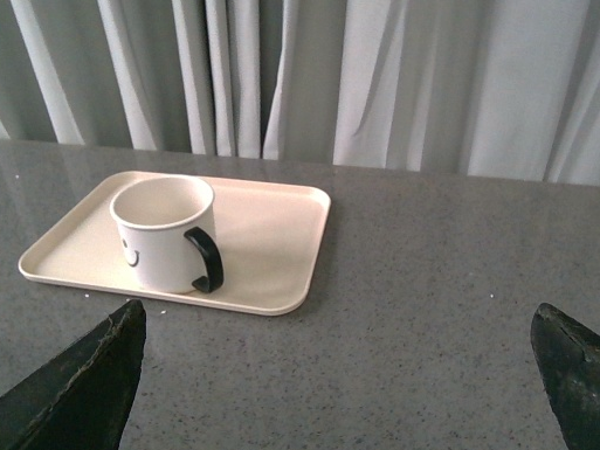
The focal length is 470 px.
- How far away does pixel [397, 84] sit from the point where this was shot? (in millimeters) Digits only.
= 577
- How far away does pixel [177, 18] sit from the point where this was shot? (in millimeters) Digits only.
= 595
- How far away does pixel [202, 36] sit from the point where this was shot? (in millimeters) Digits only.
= 619
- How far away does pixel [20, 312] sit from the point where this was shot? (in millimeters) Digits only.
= 439
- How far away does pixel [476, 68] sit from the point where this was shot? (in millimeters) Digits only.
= 576
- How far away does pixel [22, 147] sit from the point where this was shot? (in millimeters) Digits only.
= 752
